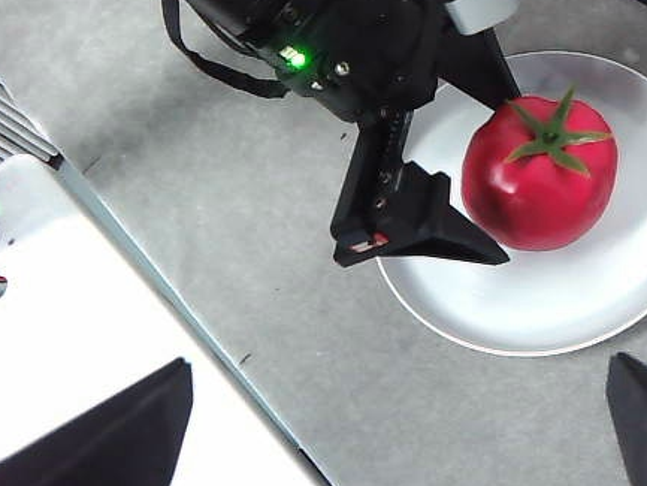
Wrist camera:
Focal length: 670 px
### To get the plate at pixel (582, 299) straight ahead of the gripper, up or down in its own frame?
In the gripper frame, the vertical direction toward the plate at pixel (582, 299) is down.

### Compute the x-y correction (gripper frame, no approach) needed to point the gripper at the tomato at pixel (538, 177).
The sideways and vertical offset from the gripper's axis to the tomato at pixel (538, 177) is 6.2 cm to the right and 2.2 cm down.

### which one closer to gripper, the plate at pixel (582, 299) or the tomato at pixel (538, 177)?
Of the plate at pixel (582, 299) and the tomato at pixel (538, 177), the one with less distance to the fingertips is the tomato.

